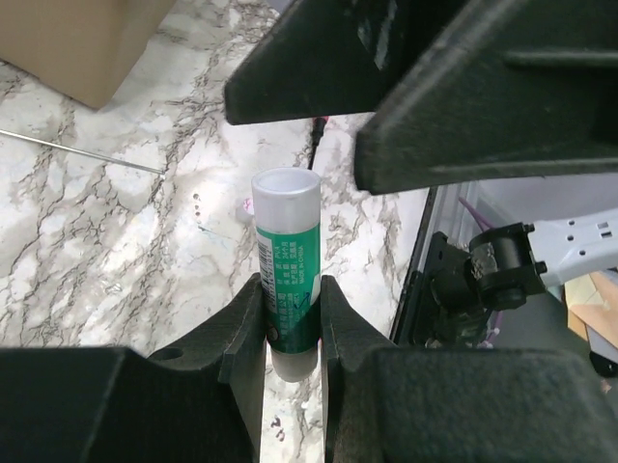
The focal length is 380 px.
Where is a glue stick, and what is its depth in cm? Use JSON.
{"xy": [286, 192], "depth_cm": 9.8}
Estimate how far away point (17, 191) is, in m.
0.301
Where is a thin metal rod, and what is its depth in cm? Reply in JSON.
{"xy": [3, 132], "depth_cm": 31.1}
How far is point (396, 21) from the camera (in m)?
0.141
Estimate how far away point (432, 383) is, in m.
0.032
